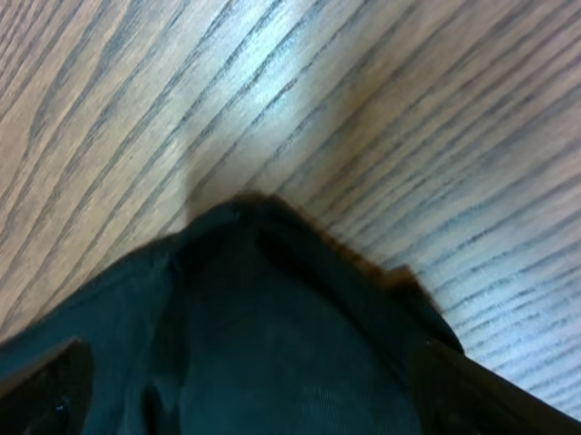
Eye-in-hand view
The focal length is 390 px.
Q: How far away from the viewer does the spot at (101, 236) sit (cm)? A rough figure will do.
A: 15 cm
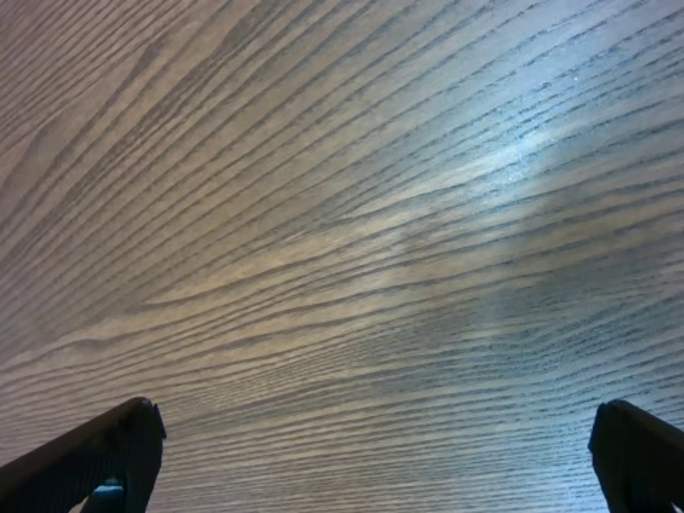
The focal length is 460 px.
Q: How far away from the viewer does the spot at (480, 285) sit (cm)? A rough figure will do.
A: 19 cm
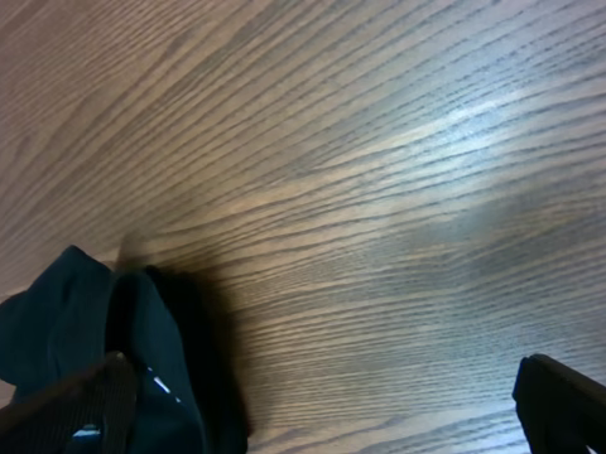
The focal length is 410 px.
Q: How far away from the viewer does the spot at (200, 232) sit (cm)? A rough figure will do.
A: 30 cm
